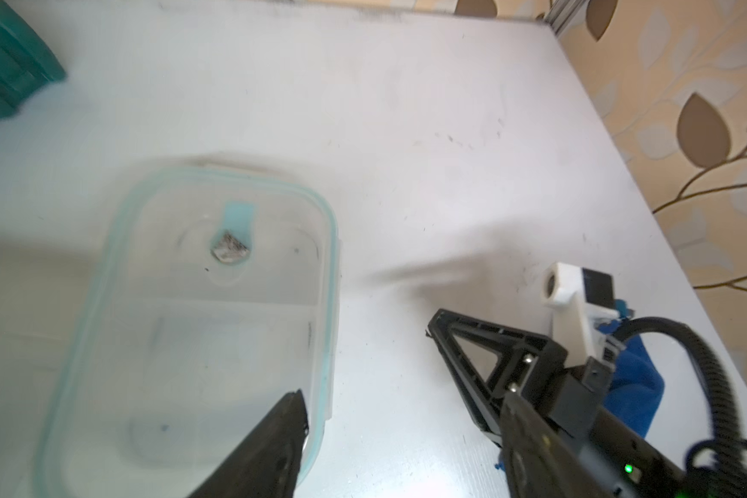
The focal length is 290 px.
Prompt: Advance the TCP 0.3 metres along its approach direction: would it remain short of the lid at pixel (210, 319)?
Response: No.

Prompt: Should the end effector go left or right so it's aligned with the lid at pixel (210, 319)?
Response: Left.

